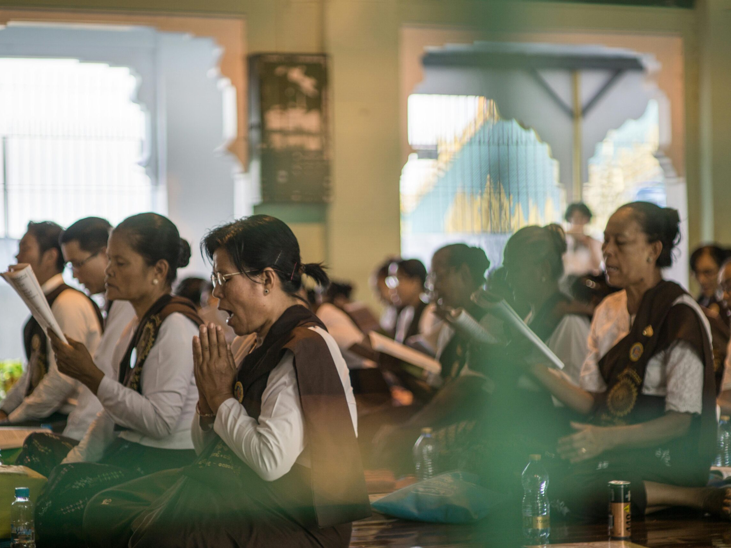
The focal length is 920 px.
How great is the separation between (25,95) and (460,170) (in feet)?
25.9

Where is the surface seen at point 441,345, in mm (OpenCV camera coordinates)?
(329, 310, 4011)

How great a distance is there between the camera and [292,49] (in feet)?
20.0

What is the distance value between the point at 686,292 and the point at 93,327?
84.2 inches

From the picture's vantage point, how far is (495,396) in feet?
2.68

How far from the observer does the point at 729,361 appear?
4253mm

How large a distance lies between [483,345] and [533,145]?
1974mm

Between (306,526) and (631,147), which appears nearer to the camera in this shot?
(306,526)

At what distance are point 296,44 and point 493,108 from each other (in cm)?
423

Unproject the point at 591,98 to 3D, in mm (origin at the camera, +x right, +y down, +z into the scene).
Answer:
(2544, -1974, 10370)

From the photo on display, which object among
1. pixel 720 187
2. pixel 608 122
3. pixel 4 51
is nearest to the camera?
pixel 720 187

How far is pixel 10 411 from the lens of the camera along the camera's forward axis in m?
3.80

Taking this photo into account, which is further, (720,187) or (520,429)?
(520,429)

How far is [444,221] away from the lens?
940 cm

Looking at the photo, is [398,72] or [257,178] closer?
[398,72]

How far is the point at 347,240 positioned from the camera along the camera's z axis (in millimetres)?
5842

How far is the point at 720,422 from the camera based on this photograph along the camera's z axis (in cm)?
383

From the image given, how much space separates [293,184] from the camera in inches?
250

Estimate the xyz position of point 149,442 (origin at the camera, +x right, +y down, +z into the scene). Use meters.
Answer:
(-0.61, 0.48, 2.63)

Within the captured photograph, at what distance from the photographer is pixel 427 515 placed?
2962 mm

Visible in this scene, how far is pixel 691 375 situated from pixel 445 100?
1.80 meters

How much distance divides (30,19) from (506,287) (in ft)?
16.5

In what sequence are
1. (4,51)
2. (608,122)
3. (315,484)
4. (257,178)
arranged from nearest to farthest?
(315,484) → (257,178) → (4,51) → (608,122)
